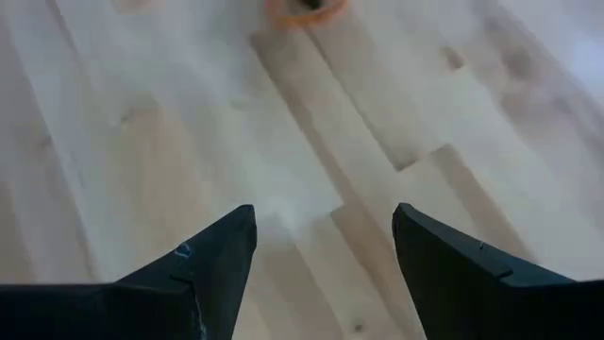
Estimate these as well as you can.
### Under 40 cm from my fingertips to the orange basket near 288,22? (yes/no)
Yes.

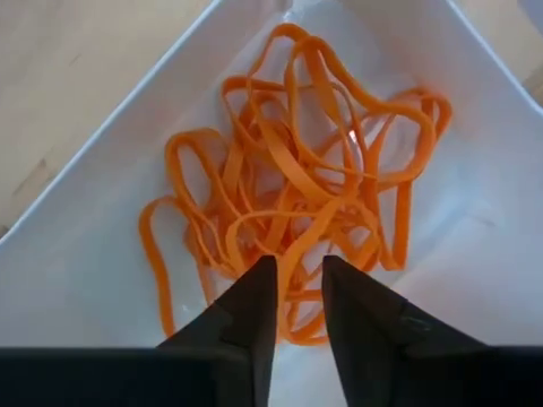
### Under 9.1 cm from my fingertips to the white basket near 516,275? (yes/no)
No.

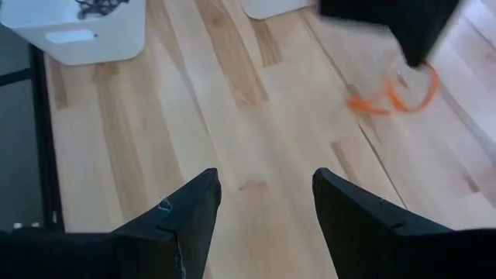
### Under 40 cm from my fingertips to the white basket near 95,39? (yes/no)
Yes.

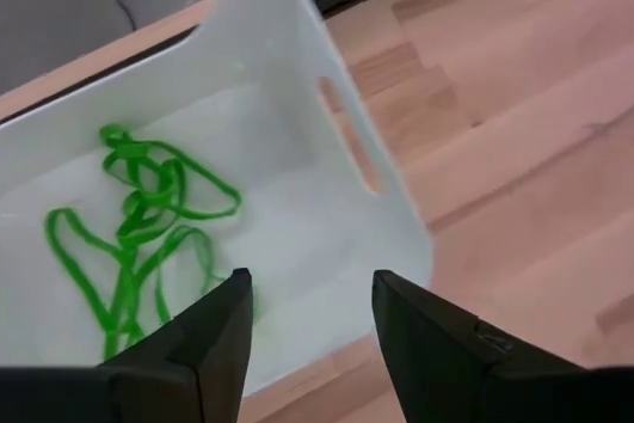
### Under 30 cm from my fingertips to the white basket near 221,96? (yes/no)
Yes.

